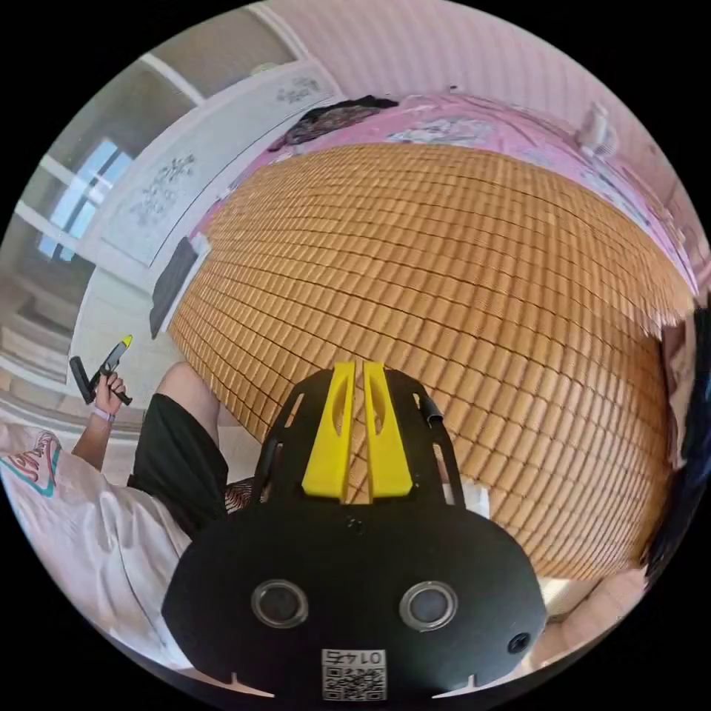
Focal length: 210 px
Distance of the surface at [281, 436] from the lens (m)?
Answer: 0.073 m, roughly.
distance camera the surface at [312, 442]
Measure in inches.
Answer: Somewhere near 2.8 in.
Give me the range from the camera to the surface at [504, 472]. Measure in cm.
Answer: About 13.7 cm from the camera.
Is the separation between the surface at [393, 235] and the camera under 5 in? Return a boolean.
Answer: false
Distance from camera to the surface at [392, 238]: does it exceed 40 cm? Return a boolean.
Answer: false
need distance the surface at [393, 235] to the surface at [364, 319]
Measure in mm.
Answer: Close to 117 mm.
